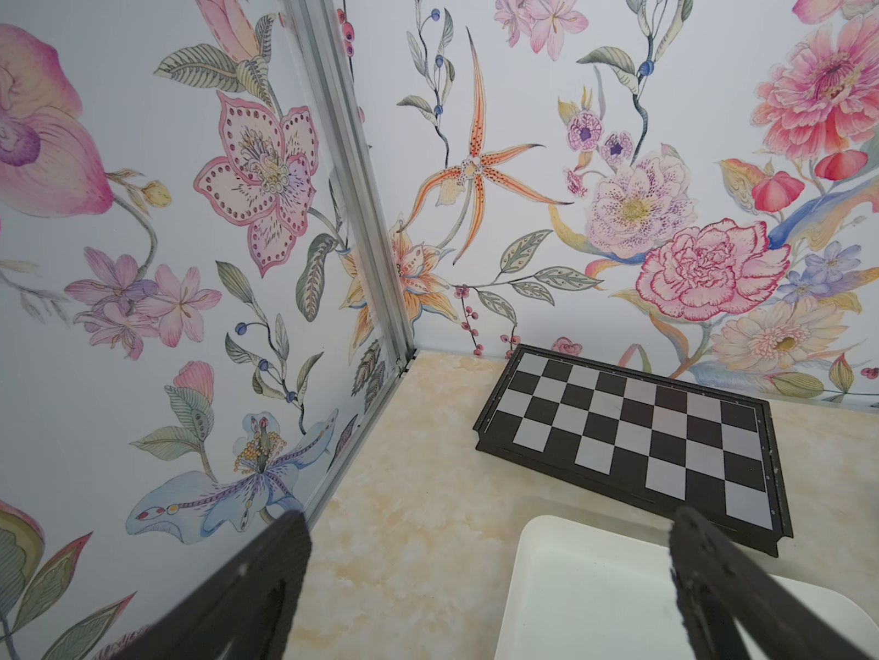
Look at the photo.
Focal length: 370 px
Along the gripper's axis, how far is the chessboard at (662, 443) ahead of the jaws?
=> 9.5 inches.
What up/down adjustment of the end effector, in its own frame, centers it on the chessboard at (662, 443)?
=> Down 8.1 inches.
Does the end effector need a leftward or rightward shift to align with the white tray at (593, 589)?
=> Right.
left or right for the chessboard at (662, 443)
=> Right.
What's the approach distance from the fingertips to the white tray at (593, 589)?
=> 5.2 inches.
